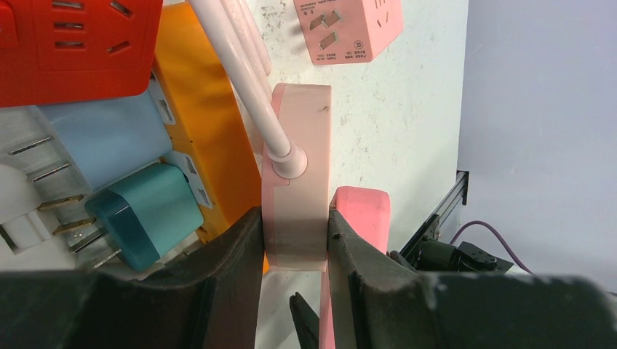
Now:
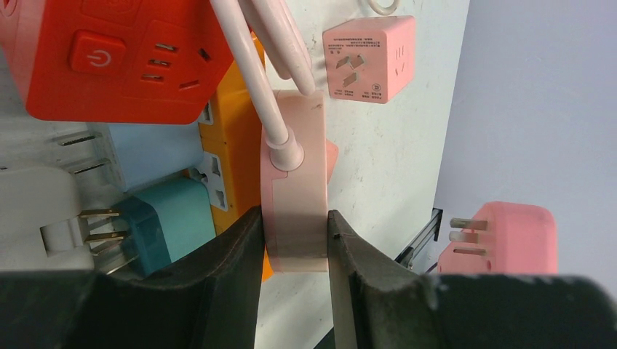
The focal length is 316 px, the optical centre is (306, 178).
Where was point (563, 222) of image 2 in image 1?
[606, 169]
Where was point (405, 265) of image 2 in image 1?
[431, 234]
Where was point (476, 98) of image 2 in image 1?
[493, 45]
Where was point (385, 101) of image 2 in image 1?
[370, 58]
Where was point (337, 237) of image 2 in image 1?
on the gripper
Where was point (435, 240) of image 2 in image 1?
[464, 204]
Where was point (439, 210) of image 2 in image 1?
[465, 172]
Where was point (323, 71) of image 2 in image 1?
[300, 37]
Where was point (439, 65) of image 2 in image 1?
[443, 14]
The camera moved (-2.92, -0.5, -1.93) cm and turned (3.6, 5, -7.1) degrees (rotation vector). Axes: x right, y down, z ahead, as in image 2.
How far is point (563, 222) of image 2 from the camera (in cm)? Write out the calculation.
Match in image 1: (606, 169)
Lens distortion: small
With the camera's turn undone = (606, 169) rotated by (-3.6, -5, 7.1) degrees = (556, 222)
Shift in x = 556 - 563 = -7 px, too small to triangulate
Depth ~ 65.9 cm
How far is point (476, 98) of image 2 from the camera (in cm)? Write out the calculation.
Match in image 1: (493, 45)
Lens distortion: small
With the camera's turn undone = (493, 45) rotated by (-3.6, -5, 7.1) degrees = (467, 94)
Shift in x = 467 - 476 = -9 px, too small to triangulate
Depth ~ 69.9 cm
